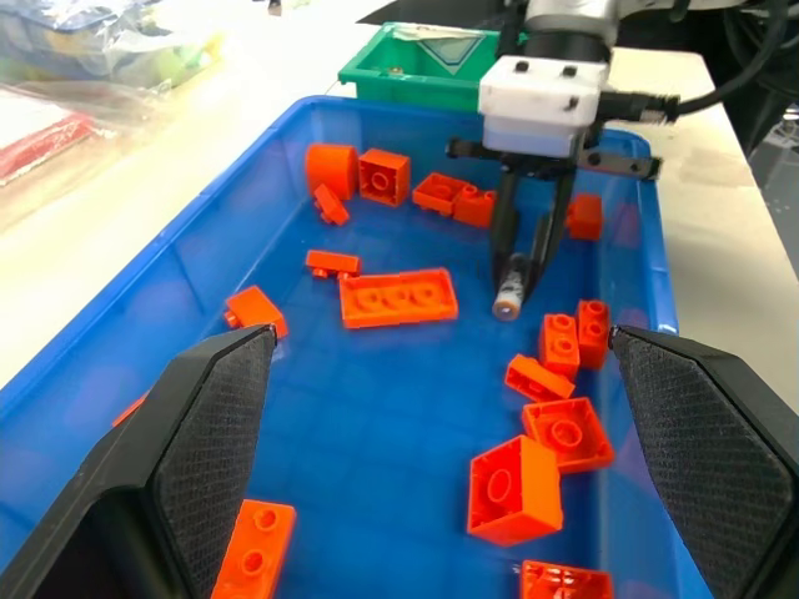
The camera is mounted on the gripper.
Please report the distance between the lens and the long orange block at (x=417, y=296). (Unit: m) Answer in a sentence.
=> The long orange block at (x=417, y=296) appears at a camera distance of 0.269 m.
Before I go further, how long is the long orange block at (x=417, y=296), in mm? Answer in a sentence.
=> The estimated length of the long orange block at (x=417, y=296) is 62 mm.
